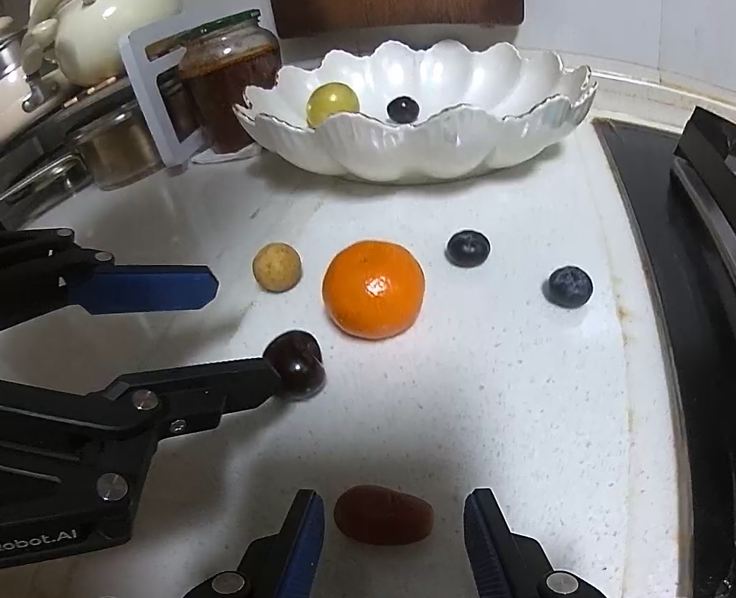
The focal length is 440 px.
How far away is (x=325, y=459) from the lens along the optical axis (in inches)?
6.11

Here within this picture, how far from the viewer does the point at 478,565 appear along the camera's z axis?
8.9 cm

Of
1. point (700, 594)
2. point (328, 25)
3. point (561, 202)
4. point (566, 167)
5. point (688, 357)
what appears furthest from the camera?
point (328, 25)

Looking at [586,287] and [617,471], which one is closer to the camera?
[617,471]

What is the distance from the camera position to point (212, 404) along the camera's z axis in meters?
0.116

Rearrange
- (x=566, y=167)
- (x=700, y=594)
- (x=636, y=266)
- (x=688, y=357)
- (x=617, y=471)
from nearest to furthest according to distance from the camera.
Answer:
(x=700, y=594) → (x=617, y=471) → (x=688, y=357) → (x=636, y=266) → (x=566, y=167)

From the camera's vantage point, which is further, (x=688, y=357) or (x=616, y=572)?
(x=688, y=357)

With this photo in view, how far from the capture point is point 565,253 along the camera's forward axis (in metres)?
0.225

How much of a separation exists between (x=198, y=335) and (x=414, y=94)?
34.2 centimetres

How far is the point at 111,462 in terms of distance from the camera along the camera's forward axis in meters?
0.082

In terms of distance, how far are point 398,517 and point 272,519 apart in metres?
0.049

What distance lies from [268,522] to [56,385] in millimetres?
181

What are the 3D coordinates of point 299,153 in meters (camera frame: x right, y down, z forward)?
(-0.045, -0.097, 0.273)

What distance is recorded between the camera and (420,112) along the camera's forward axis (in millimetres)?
403

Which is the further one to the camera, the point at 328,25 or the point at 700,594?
the point at 328,25

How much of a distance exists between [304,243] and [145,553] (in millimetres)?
195

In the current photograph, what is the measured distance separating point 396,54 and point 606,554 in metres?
0.479

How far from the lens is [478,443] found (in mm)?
150

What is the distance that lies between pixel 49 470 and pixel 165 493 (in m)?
0.099

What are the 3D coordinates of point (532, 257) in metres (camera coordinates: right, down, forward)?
(0.088, -0.025, 0.225)

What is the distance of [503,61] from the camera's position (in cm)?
38.7

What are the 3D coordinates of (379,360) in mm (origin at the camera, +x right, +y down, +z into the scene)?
(5, 27, 187)

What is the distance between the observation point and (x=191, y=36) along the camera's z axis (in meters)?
0.338
